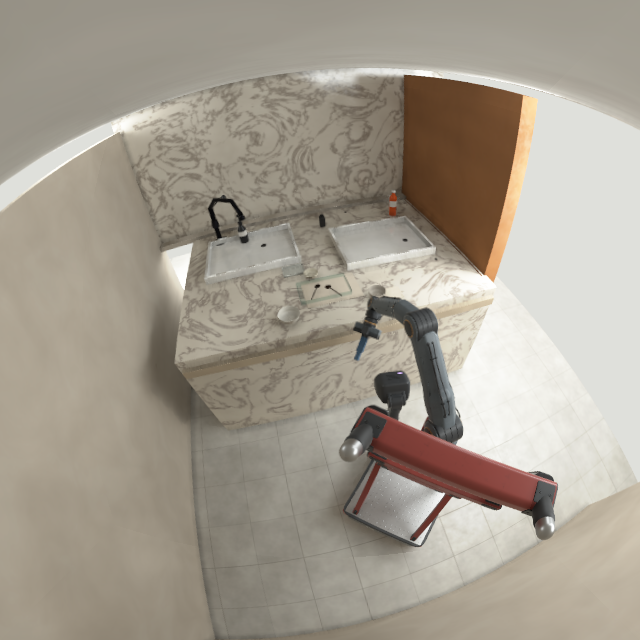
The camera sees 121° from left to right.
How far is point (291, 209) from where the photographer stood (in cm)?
252.1

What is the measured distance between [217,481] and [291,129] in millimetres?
2675

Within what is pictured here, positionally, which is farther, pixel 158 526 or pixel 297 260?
pixel 297 260

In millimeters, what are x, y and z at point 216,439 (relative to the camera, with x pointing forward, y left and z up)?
(2099, 789, -911)

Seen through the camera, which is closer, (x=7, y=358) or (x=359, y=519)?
(x=7, y=358)

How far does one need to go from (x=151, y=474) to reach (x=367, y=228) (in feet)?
7.248

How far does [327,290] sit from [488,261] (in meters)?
1.037

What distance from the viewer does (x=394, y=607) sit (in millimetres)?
1192

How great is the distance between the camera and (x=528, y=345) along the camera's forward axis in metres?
2.398

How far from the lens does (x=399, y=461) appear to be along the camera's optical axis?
49.8cm

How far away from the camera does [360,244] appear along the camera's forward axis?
2064mm

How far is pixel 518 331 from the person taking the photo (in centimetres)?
252.4

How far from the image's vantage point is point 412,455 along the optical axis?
481mm

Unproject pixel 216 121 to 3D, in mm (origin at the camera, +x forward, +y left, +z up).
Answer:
(1827, 769, 1474)

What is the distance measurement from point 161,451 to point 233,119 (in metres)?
2.351

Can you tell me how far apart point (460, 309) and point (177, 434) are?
207.4cm

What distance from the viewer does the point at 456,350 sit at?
2094 millimetres

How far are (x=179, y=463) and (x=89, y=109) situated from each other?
213.2cm

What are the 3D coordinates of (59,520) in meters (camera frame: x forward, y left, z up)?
(0.612, 0.916, -0.705)

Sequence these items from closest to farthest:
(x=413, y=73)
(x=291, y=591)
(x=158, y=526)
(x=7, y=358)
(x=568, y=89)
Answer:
(x=568, y=89)
(x=7, y=358)
(x=158, y=526)
(x=291, y=591)
(x=413, y=73)

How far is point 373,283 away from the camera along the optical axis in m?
1.789

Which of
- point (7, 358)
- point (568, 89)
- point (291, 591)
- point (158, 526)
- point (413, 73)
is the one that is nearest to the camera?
point (568, 89)

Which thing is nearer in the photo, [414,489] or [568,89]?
[568,89]
